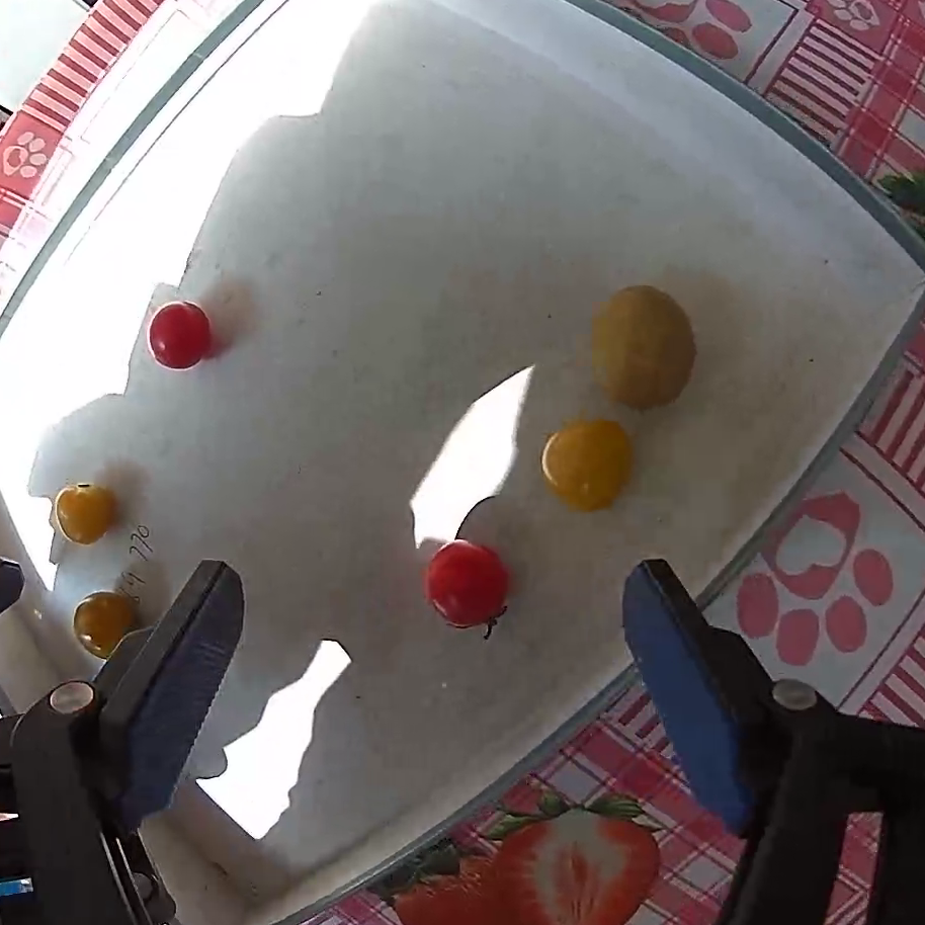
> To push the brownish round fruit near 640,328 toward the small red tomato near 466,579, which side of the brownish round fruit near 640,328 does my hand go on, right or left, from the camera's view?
right
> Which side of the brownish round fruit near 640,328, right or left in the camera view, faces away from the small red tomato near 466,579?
right
